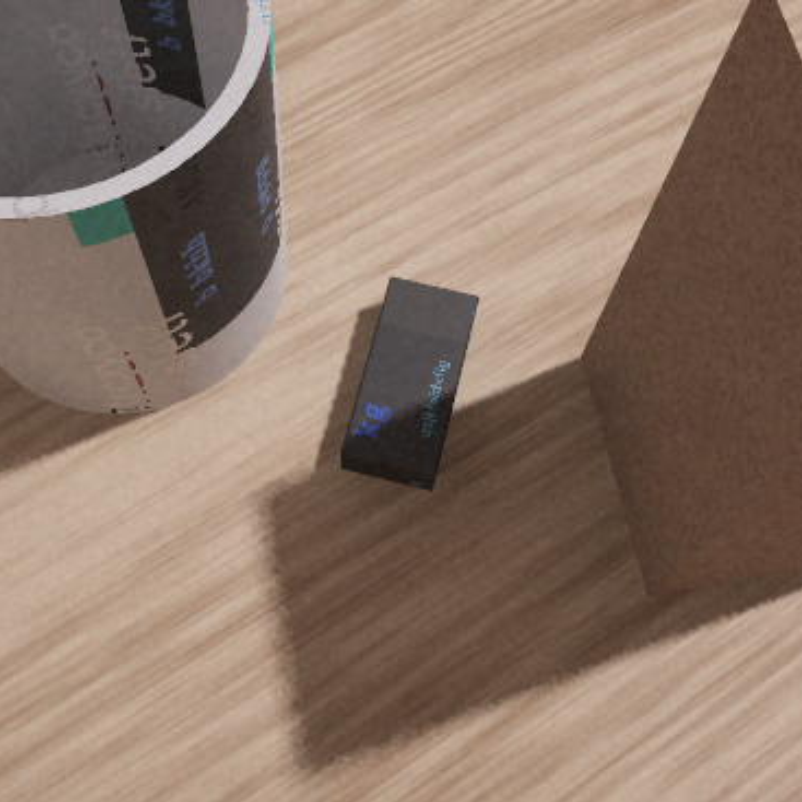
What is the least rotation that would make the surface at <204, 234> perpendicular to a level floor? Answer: 1 deg
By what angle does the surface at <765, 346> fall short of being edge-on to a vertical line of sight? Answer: 0 deg
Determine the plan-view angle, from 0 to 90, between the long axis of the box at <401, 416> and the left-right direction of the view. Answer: 76 deg
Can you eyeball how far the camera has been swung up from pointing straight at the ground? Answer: 23 deg
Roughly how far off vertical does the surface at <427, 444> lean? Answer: 89 deg
